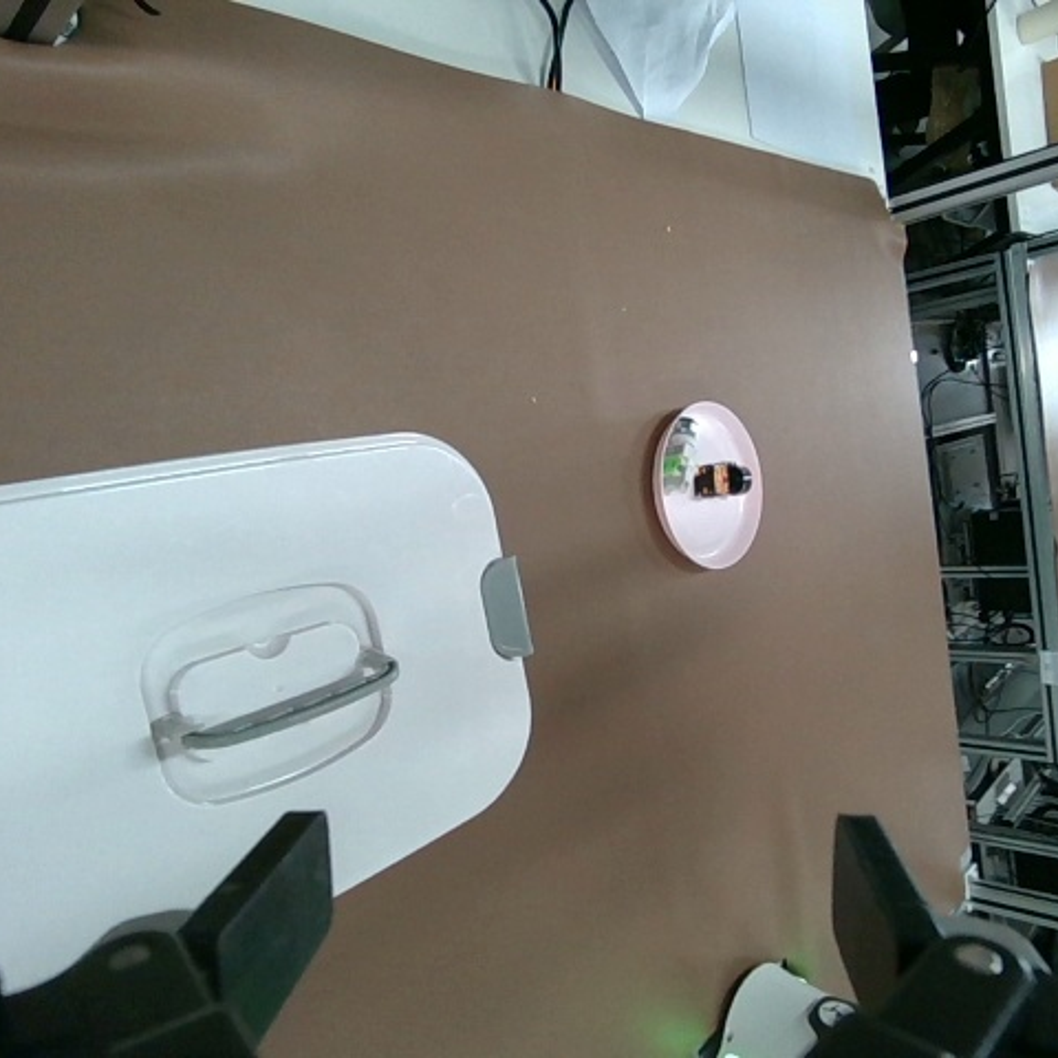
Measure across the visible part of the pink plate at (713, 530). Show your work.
Real size ~ 18.3 cm
Opposite edges: (707, 402), (707, 567)
Size in pixels = 567 - 402 = 165 px
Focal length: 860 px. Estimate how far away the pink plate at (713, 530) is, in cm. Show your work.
Distance from the camera = focal length * real size / size in pixels = 860 * 18.3 / 165 = 95.4 cm
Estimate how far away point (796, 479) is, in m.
1.102
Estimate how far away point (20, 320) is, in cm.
48.7
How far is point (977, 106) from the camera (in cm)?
197.4
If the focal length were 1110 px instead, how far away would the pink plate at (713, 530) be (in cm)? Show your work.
Distance from the camera = focal length * real size / size in pixels = 1110 * 18.3 / 165 = 123.1 cm
